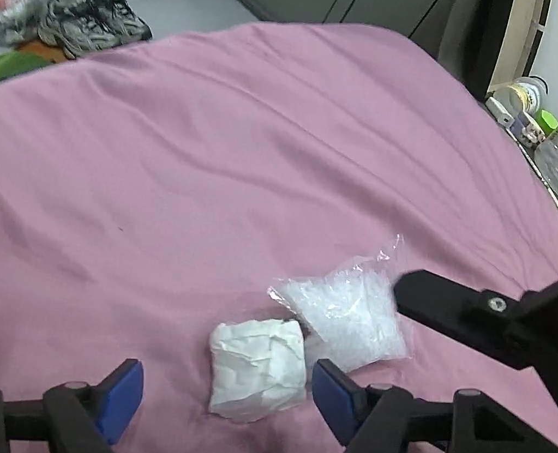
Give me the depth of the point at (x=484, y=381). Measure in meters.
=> 0.233 m
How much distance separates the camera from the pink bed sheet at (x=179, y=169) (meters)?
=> 0.226 m
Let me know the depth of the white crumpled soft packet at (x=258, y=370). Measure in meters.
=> 0.156 m
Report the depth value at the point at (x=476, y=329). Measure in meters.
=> 0.107 m
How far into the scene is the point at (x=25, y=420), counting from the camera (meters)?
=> 0.074 m
